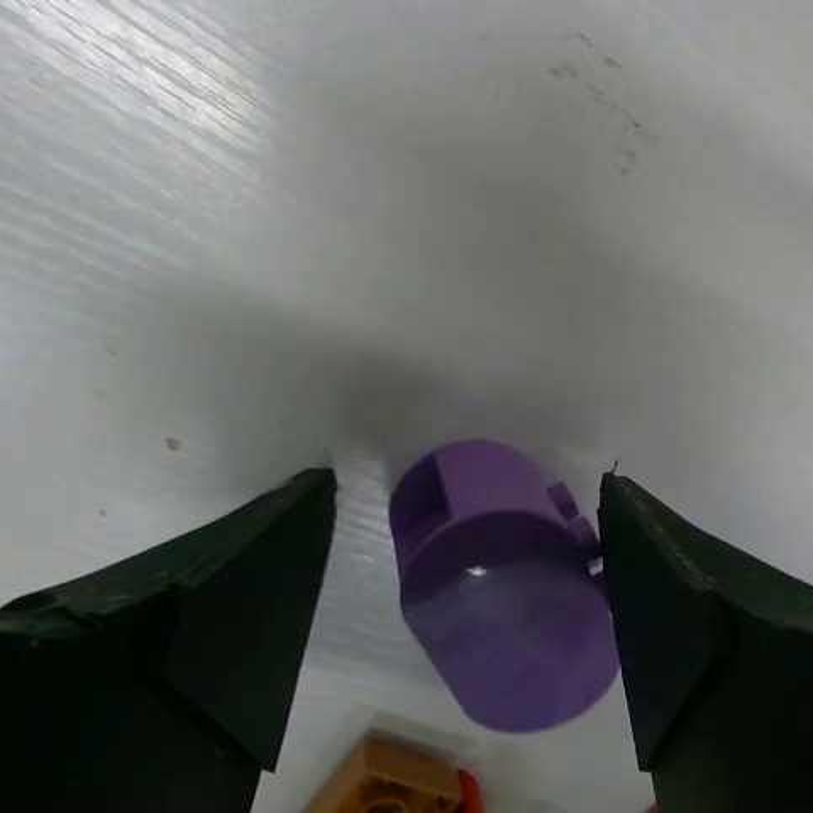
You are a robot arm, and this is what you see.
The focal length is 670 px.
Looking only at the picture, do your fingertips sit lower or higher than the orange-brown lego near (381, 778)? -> Higher
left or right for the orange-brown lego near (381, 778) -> Left
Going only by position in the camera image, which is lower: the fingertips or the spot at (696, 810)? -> The spot at (696, 810)
